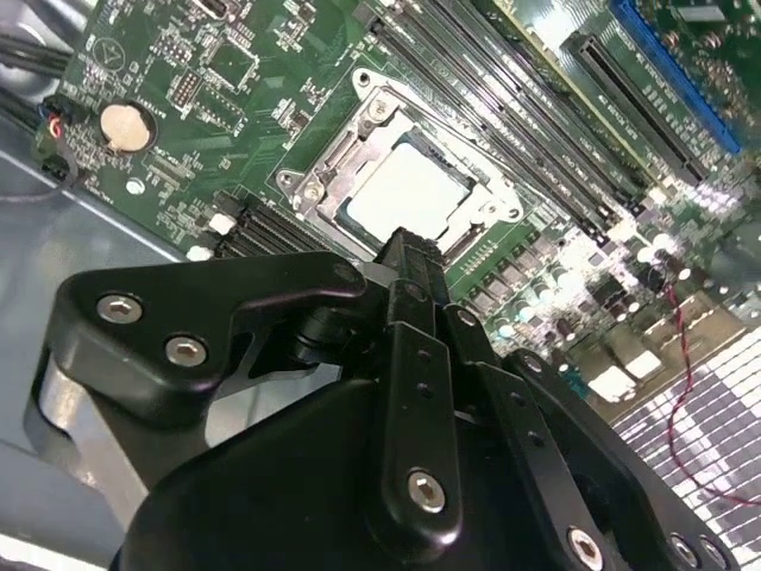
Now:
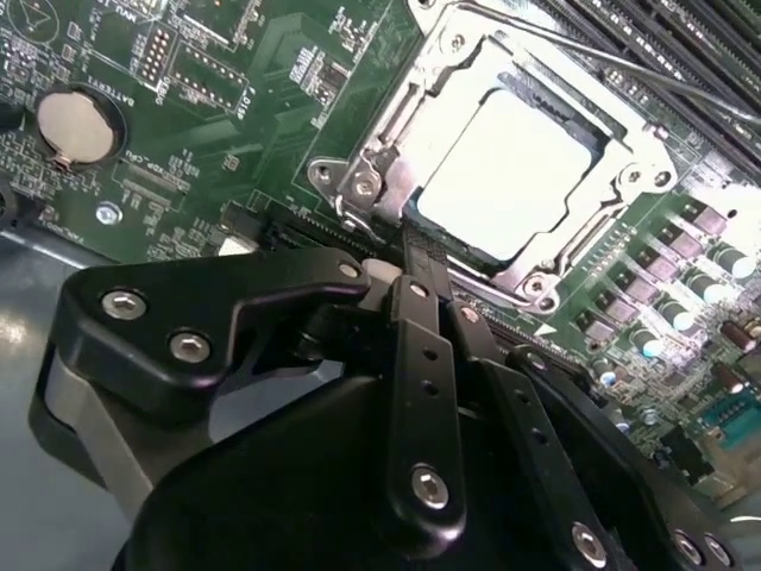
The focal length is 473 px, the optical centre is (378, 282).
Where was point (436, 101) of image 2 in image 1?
[364, 144]
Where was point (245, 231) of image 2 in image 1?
[229, 211]
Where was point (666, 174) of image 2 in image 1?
[516, 210]
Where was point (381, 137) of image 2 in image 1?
[326, 162]
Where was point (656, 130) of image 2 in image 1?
[507, 181]
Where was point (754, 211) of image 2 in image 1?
[574, 242]
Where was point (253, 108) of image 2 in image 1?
[245, 131]
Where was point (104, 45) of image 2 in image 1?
[152, 78]
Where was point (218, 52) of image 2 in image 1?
[226, 93]
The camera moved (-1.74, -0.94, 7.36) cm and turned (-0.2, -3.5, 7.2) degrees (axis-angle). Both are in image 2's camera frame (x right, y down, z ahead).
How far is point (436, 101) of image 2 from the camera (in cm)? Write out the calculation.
Match in image 1: (364, 144)
Lens distortion: small
Corrected for the turn = (364, 144) rotated by (0.2, 3.5, -7.2) degrees = (376, 143)
Parallax in x = 376 - 436 = -60 px
Pixels from centre = 376 - 378 = -2 px
Depth = (focal length · move right - pixels from centre · move ahead) / parallax = (473 · (-1.74) - (-2) · 7.36) / (-60) = (-823.02 - (-14.72)) / (-60) = -808.3 / (-60) = 13.5 cm
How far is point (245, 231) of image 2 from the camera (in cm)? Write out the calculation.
Match in image 1: (229, 211)
Lens distortion: small
Corrected for the turn = (229, 211) rotated by (0.2, 3.5, -7.2) degrees = (252, 228)
Parallax in x = 252 - 245 = 7 px, too small to triangulate
Estimated depth ≈ 14.0 cm
